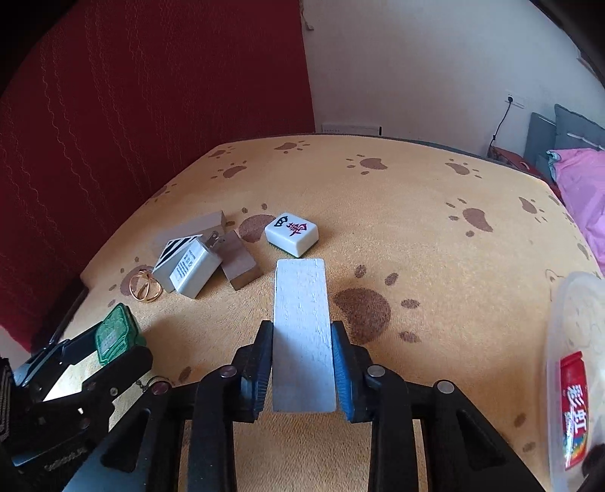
the point at (369, 322) or the point at (333, 261) nearer to camera
Answer: The point at (369, 322).
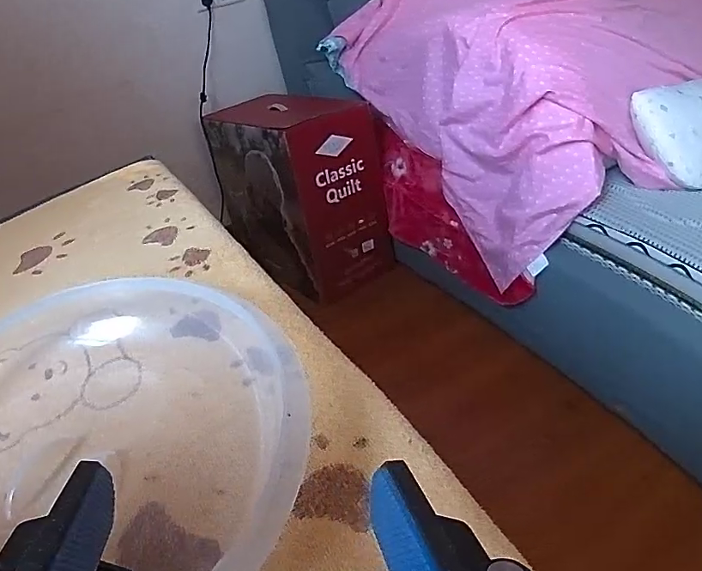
the point at (288, 458) or the point at (138, 74) nearer to camera
Answer: The point at (288, 458).
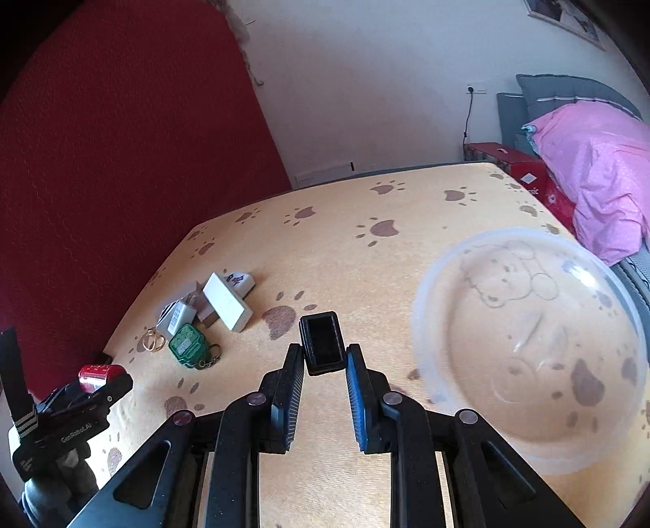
the point at (332, 301) or the point at (435, 105) nearer to camera
Answer: The point at (332, 301).
